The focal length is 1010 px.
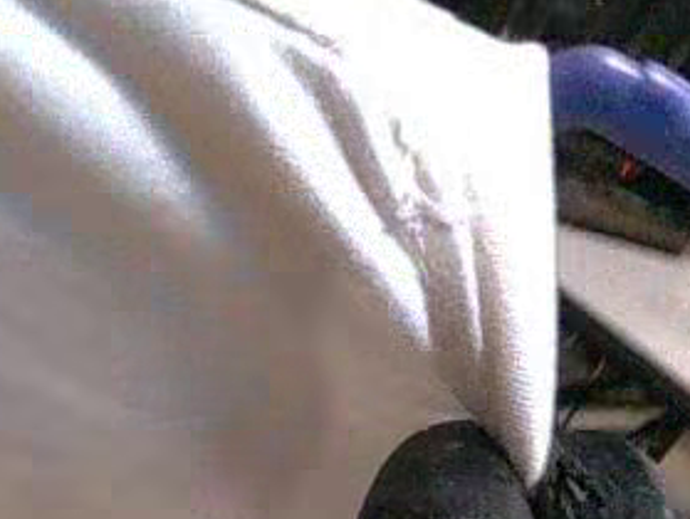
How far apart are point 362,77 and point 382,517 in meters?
0.03

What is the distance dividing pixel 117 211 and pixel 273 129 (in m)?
0.02

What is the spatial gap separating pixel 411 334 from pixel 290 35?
2.5 cm

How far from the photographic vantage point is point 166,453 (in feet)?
0.34

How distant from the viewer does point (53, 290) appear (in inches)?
3.71

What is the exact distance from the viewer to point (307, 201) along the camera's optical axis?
0.266ft

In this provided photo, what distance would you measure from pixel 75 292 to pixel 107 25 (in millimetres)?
25

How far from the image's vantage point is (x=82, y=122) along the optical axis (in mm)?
85

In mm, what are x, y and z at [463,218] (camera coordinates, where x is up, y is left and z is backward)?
(3, -10, -82)

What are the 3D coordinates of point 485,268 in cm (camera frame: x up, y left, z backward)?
(-0.1, -1.2, -8.3)

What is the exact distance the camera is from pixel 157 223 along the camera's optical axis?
8.9 centimetres

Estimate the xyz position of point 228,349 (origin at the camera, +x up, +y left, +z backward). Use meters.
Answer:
(-0.009, 0.011, -0.095)

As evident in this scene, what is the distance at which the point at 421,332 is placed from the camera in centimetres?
8.4

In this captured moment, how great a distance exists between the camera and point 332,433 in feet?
0.31

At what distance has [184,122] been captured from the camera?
0.08m

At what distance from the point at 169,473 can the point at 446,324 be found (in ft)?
0.13

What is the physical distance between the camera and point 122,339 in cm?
9.7

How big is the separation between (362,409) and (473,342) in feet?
0.04
